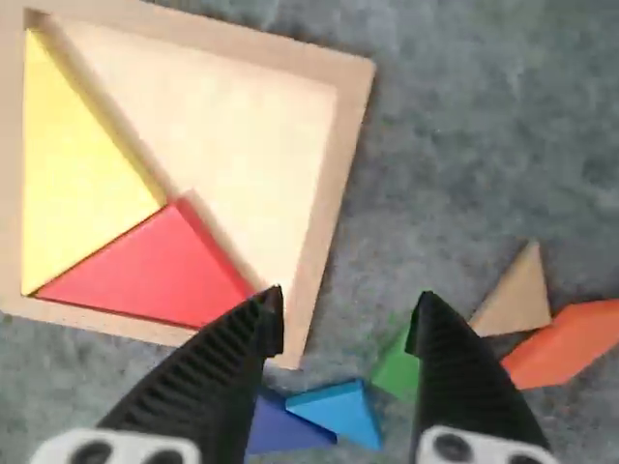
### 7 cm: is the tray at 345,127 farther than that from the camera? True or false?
true

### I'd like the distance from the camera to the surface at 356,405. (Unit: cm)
Roughly 18.6 cm from the viewpoint.

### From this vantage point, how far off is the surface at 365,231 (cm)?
Depth: 17.3 cm.

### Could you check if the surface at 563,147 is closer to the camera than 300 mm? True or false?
true

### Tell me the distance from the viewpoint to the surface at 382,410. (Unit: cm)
Around 19.5 cm.

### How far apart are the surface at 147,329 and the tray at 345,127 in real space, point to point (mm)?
Just about 111 mm.

